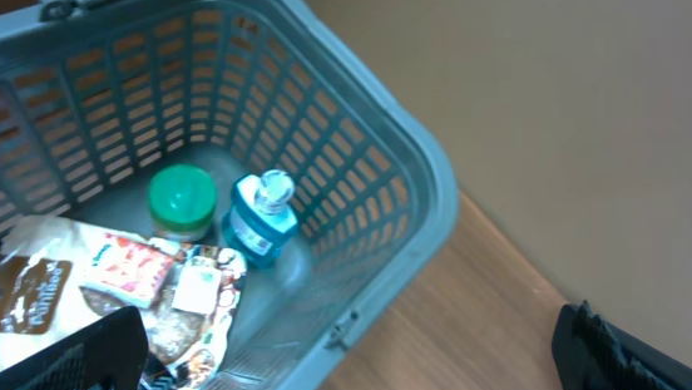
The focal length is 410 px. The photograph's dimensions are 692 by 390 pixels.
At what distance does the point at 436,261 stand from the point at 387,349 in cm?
15.7

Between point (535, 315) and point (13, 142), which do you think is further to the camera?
point (535, 315)

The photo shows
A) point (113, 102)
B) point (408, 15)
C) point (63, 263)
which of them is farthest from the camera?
point (408, 15)

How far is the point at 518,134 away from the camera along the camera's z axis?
23.07 inches

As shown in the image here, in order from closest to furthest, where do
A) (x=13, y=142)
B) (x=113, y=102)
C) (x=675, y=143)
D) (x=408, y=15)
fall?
(x=13, y=142) → (x=113, y=102) → (x=675, y=143) → (x=408, y=15)

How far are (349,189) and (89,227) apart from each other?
274 mm

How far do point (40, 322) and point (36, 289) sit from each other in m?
0.033

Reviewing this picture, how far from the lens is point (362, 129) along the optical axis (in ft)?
1.173

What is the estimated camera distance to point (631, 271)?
591mm

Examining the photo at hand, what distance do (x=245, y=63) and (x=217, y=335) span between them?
282 mm

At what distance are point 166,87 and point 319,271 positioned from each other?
25.7cm

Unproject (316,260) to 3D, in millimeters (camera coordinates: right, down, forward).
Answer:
(-36, 79, 499)

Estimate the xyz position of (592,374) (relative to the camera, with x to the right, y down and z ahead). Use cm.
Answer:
(4.9, 3.6, 8.1)

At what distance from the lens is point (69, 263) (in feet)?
1.318

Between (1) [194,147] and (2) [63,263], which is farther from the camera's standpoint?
(1) [194,147]

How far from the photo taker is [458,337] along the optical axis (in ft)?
1.937

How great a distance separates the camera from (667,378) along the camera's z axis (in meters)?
0.063

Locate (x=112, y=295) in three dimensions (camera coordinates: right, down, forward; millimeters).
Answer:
(-221, 95, 387)

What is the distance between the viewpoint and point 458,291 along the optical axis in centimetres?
62.2

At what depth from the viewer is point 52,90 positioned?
0.305 metres

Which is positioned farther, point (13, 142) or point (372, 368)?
point (372, 368)

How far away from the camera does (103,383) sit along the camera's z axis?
8.3 centimetres

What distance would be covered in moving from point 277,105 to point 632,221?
49.5 centimetres
